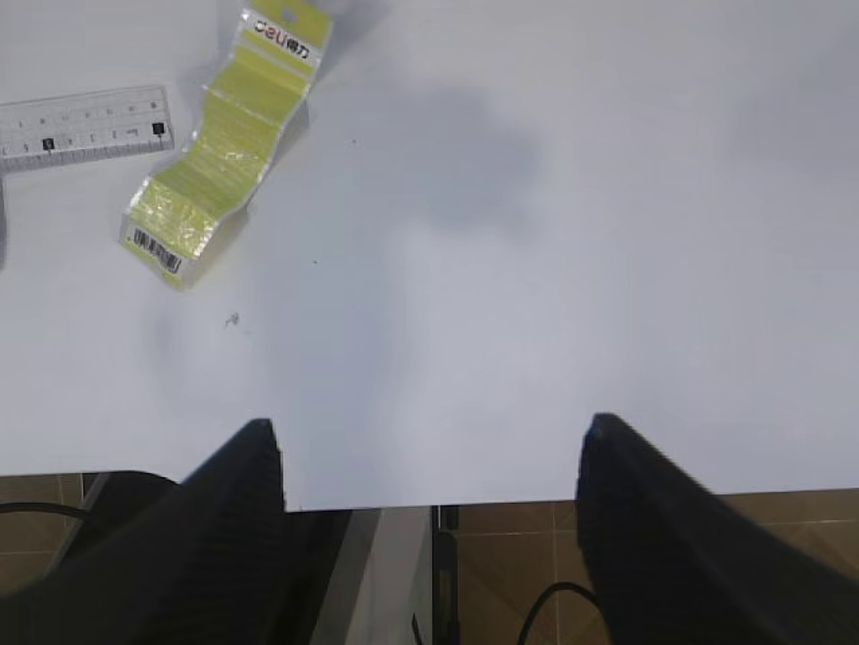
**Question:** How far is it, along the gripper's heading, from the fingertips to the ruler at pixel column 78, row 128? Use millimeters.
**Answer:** Close to 220 mm.

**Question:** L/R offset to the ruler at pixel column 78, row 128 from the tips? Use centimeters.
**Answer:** It's 15.8 cm to the left.

